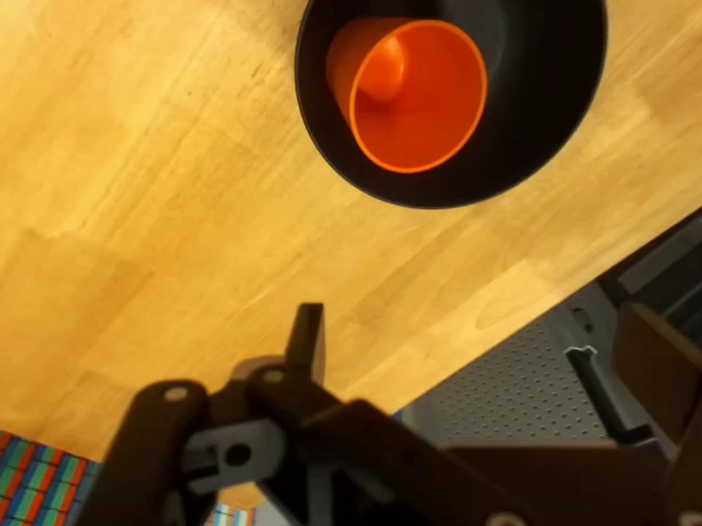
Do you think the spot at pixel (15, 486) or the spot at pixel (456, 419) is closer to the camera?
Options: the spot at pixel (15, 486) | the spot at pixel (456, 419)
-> the spot at pixel (15, 486)
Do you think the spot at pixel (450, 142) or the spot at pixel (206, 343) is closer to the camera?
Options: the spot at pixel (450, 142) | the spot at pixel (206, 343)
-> the spot at pixel (450, 142)
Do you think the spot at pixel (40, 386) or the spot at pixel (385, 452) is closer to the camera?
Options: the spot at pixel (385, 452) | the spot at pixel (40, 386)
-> the spot at pixel (385, 452)
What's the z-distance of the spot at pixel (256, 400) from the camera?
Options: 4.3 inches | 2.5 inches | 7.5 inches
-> 4.3 inches
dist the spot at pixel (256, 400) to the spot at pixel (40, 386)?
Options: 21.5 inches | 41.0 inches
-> 21.5 inches
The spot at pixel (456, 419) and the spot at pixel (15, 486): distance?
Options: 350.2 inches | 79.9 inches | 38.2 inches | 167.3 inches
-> 38.2 inches
